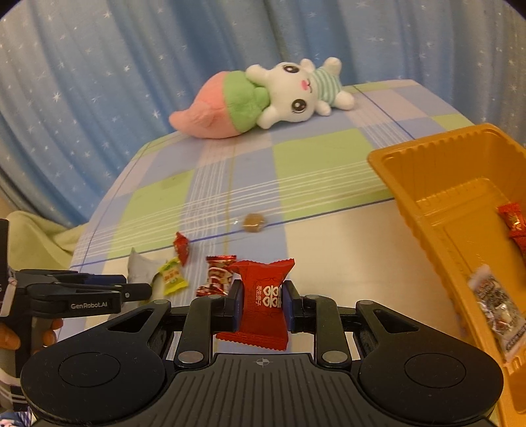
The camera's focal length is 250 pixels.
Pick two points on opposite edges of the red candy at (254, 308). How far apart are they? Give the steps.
Real size ≈ 4.9 cm
Endpoints: (251, 345), (258, 262)
Apparent size = √((258 - 251)² + (345 - 262)²) = 83 px
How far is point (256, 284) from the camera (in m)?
0.139
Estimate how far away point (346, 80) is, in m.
0.573
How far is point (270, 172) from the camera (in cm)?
35.2
